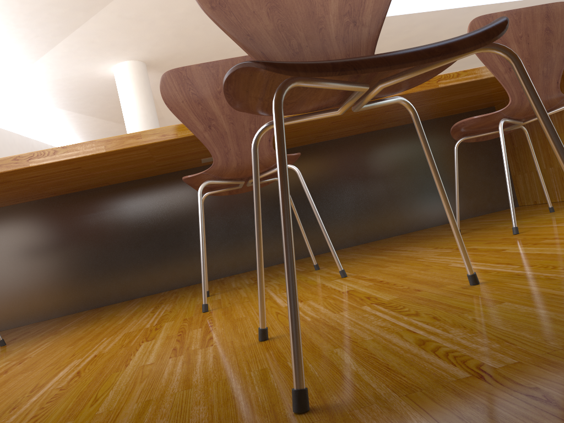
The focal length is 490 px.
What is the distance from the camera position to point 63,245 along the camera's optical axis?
2.29m

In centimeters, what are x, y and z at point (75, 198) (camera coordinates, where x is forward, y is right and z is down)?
(231, -98, -6)

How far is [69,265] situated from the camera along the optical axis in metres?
2.29

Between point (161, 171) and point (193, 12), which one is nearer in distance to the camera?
point (161, 171)

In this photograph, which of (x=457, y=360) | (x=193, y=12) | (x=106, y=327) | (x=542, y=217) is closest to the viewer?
(x=457, y=360)

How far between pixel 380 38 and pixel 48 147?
5568 millimetres

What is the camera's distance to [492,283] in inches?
35.1

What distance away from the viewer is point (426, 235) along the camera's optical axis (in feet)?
7.12

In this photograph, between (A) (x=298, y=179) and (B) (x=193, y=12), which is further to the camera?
(B) (x=193, y=12)

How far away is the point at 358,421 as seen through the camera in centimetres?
45

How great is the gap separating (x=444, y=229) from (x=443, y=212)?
358mm

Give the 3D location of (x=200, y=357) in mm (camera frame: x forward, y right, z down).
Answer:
(840, -140, 251)

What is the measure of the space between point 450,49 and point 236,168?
95 cm

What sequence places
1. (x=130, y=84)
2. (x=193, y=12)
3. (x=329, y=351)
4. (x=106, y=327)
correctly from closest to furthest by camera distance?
(x=329, y=351)
(x=106, y=327)
(x=193, y=12)
(x=130, y=84)

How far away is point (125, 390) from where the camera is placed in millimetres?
738

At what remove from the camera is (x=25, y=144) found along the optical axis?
22.6ft

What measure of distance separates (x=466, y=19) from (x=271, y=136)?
6.81 meters

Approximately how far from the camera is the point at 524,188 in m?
2.56

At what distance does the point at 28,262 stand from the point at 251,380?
198cm

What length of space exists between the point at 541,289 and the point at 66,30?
18.5ft

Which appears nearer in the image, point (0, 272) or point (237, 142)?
point (237, 142)

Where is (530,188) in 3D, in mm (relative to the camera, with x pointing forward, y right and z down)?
(2504, 1275, -117)

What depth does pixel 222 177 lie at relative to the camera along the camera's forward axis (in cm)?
146
